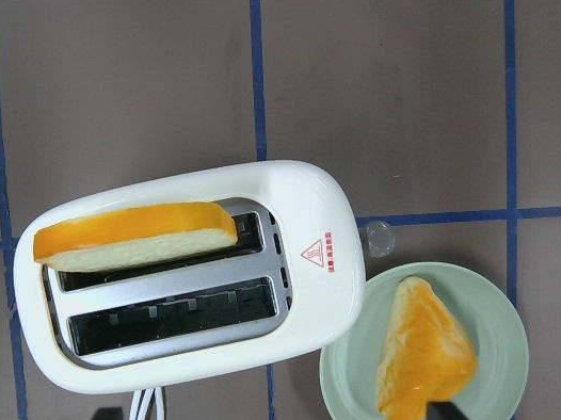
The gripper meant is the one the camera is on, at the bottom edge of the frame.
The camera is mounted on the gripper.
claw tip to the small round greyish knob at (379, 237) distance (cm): 34.0
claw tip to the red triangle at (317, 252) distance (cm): 16.1
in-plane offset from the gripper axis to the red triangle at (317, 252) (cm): 3.9 right, then 3.4 up
